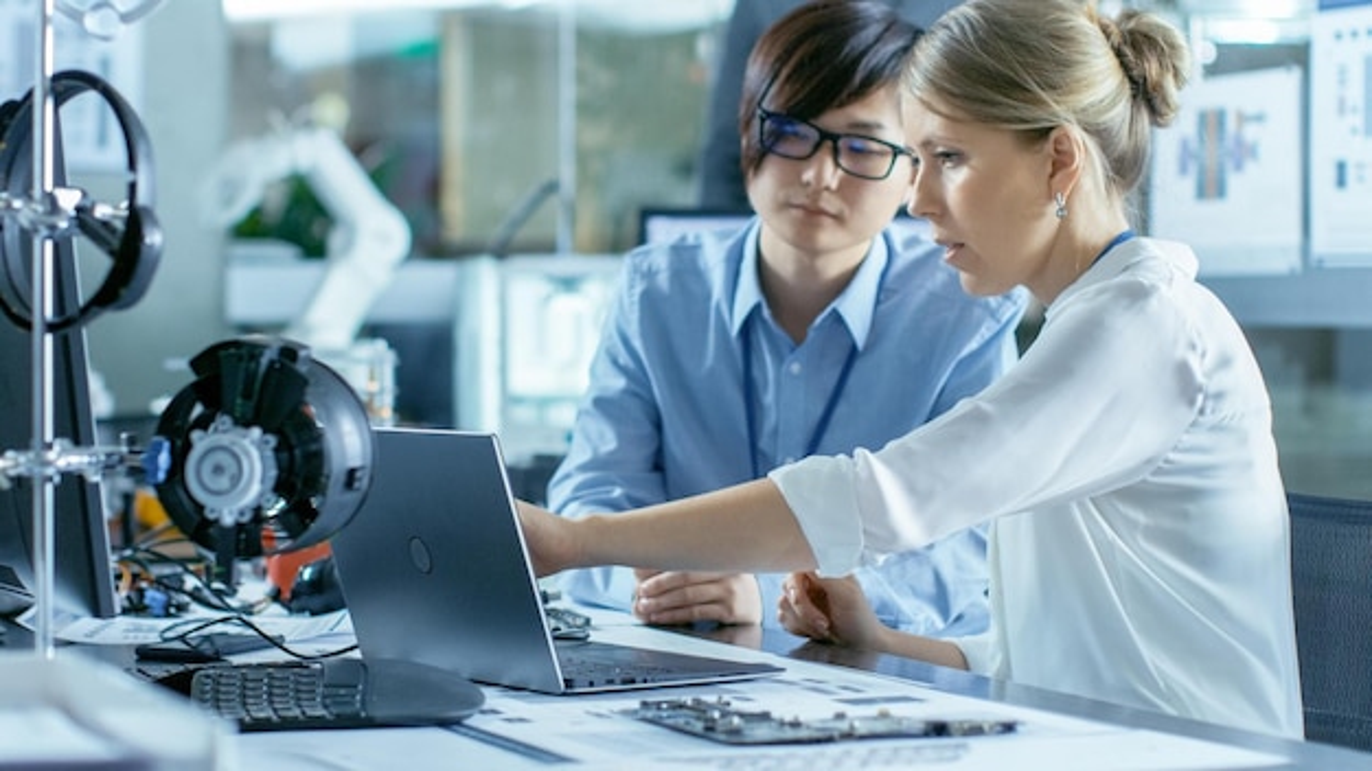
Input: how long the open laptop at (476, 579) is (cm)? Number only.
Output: 30.0
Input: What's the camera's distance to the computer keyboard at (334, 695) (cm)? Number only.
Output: 205.2
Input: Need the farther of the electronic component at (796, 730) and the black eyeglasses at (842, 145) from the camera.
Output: black eyeglasses
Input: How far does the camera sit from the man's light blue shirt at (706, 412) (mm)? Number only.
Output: 2978
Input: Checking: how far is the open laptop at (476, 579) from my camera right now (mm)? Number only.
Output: 2181
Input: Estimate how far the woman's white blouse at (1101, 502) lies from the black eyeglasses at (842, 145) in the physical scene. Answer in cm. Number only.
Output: 68.3
